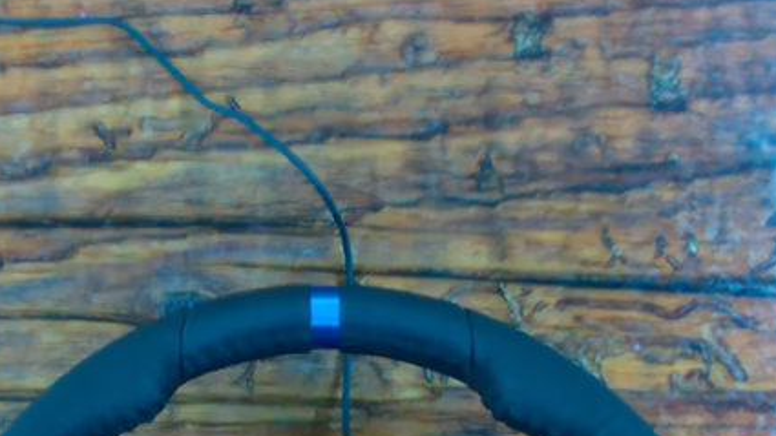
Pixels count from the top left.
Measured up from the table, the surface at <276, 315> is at 8.8 centimeters.
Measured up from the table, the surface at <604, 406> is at 13.2 centimeters.
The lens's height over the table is 45.0 centimeters.
